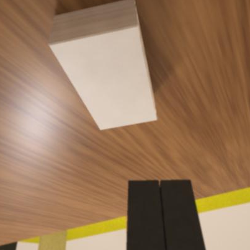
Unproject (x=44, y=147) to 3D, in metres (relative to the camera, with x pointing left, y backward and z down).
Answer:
(0.106, -0.313, 0.030)

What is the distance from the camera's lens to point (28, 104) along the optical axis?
0.241m

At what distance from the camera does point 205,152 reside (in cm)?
35.4

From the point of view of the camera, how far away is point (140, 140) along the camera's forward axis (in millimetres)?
311

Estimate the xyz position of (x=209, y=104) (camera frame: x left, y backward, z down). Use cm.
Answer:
(-9.6, -25.4, -2.3)

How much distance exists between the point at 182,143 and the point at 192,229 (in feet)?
0.810

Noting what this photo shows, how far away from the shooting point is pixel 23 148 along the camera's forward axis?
12.31 inches

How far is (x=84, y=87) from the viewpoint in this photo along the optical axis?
0.178 meters

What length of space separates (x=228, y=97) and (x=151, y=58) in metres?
0.106

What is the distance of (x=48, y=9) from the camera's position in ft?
0.531

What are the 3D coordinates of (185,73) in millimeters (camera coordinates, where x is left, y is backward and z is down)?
(-57, -214, -49)

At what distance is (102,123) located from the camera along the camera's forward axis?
0.217m

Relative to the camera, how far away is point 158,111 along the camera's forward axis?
0.855 ft

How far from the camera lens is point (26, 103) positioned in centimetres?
24.0
